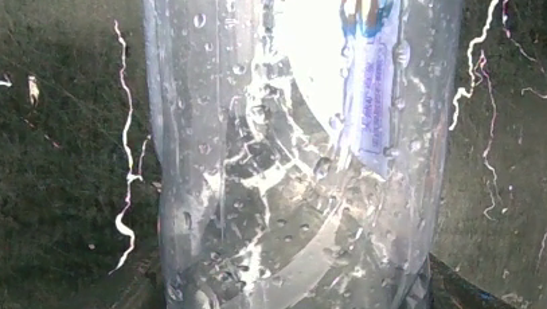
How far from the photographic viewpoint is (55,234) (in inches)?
7.35

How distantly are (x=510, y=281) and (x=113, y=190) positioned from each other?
159 mm

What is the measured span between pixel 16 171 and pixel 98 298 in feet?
0.31

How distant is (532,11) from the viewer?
0.21 meters

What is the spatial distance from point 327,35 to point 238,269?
1.62 inches

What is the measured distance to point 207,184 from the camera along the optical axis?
97 millimetres

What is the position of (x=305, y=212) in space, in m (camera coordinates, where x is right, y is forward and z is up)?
(0.005, 0.096, -0.010)

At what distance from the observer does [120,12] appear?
17.9 centimetres

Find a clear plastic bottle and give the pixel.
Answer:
[301,54]

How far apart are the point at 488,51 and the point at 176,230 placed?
0.494 feet

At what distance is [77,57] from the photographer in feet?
0.58

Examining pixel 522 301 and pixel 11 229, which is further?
pixel 522 301

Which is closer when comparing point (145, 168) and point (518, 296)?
point (145, 168)

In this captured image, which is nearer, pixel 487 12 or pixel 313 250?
pixel 313 250

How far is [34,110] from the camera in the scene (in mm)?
178

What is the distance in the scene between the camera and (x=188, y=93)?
0.312ft

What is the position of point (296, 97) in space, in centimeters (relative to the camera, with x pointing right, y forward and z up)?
(0.4, 9.1, 0.9)

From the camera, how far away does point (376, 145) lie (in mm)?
96
